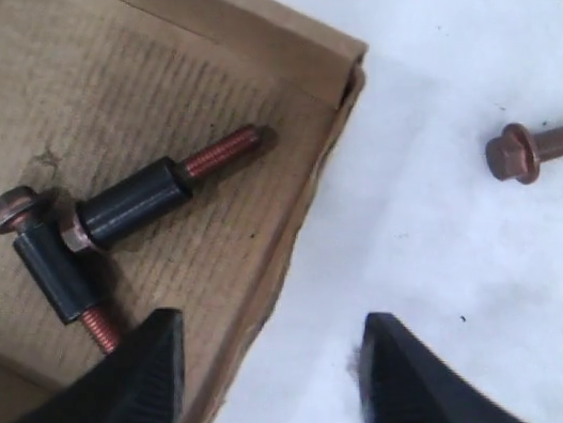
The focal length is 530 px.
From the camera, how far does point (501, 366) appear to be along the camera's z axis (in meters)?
0.185

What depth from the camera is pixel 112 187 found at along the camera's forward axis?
0.601 feet

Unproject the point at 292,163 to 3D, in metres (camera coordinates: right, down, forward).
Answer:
(0.004, -0.017, 0.187)

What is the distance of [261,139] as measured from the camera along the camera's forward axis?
0.181 meters

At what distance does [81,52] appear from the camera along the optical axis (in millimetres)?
192

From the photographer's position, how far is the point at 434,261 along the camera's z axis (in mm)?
186

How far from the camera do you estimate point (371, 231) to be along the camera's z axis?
18.7 cm

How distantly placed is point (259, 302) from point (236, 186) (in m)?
0.043

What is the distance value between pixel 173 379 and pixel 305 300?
0.084 meters

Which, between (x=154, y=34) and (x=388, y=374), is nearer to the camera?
(x=388, y=374)

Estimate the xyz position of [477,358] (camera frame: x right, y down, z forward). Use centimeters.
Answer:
(6.7, 5.1, 18.6)

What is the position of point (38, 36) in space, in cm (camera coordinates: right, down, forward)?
(-9.0, -6.5, 19.4)

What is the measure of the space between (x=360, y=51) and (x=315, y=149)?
46 millimetres

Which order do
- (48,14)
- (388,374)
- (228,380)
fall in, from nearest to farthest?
(388,374) < (228,380) < (48,14)

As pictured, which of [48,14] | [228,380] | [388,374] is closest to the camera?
[388,374]

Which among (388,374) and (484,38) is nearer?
(388,374)

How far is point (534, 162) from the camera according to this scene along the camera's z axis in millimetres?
167

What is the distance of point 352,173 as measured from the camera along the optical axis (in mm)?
187

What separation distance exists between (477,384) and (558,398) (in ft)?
0.088

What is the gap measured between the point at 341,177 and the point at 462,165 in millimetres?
41

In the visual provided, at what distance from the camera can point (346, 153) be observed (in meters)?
0.187

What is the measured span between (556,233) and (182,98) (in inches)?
5.40

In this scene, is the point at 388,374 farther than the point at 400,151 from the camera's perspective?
No
